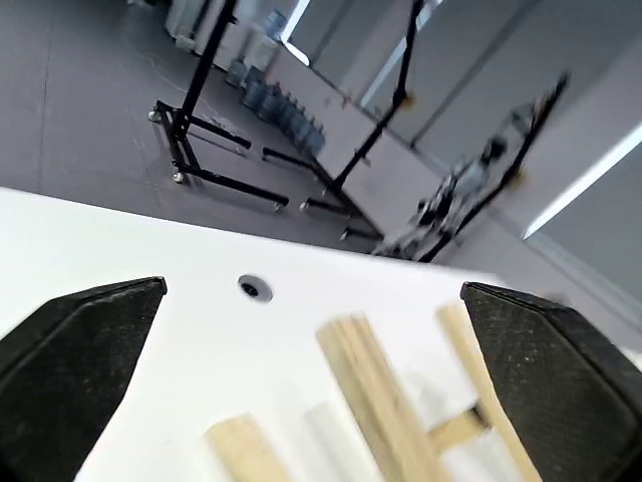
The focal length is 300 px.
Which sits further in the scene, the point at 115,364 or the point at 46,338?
the point at 115,364

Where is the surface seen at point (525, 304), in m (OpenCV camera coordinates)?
(0.049, 0.010, 0.073)

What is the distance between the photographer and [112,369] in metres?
0.076

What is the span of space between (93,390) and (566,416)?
0.329ft

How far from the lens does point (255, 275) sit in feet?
1.598

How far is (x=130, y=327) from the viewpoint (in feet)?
0.268

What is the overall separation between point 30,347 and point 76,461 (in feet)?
0.097

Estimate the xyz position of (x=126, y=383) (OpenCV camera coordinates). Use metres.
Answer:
(-0.053, 0.033, 0.084)

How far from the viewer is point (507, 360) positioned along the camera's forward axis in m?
0.076

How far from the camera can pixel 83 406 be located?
0.218ft

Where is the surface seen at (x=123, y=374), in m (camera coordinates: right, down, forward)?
(-0.052, 0.029, 0.081)

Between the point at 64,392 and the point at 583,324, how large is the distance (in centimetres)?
10.7

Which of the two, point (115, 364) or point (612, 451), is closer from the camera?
point (612, 451)

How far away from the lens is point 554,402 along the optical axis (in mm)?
61

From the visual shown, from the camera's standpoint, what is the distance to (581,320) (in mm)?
65

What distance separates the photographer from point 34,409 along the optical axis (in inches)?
2.12

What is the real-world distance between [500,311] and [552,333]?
18mm

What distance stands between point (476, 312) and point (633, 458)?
46mm

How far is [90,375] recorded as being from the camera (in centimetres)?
6.8
